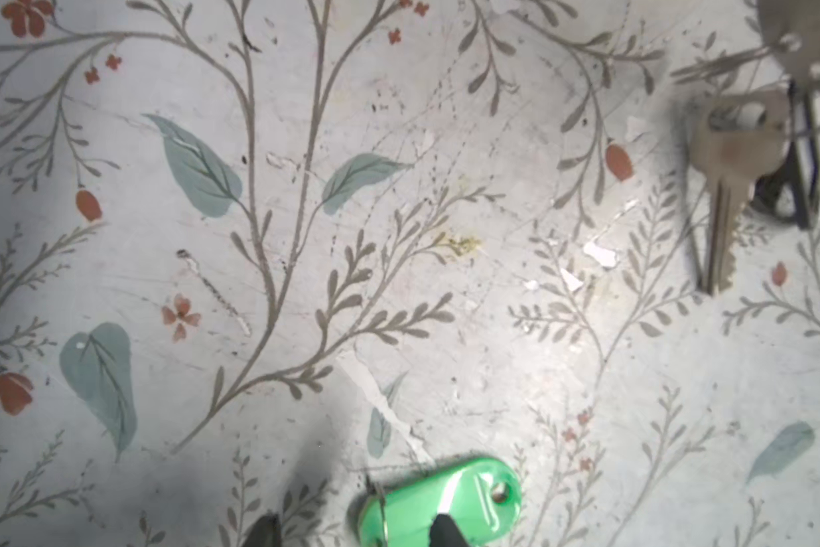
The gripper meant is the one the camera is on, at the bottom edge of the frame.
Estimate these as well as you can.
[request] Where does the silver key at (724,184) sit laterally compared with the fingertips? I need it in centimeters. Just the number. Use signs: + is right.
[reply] +11.2
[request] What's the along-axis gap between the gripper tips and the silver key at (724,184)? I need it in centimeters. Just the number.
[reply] 6.8
